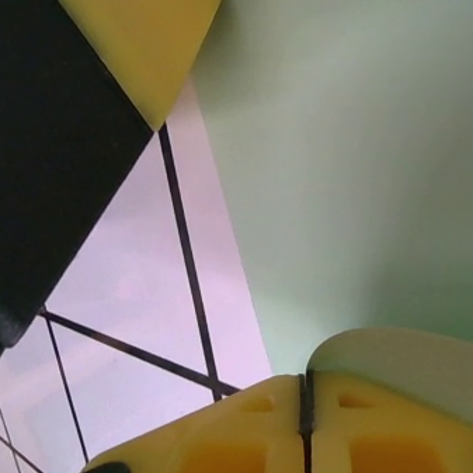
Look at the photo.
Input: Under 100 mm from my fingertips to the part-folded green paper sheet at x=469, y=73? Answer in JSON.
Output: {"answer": true}
